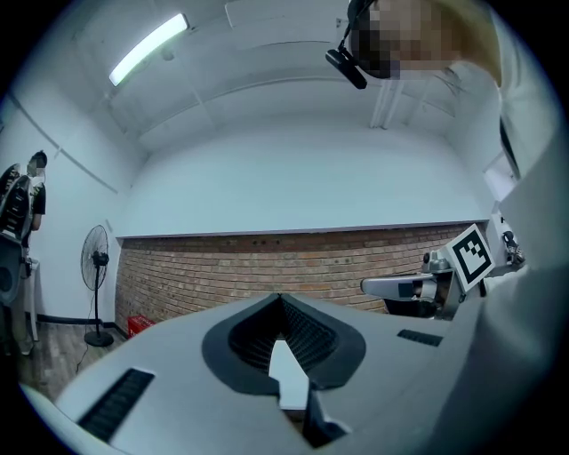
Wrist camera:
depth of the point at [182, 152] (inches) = 63.8
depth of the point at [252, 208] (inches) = 43.2
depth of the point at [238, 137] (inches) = 59.8
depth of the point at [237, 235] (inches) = 46.6
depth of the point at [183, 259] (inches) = 45.7
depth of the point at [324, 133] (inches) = 53.9
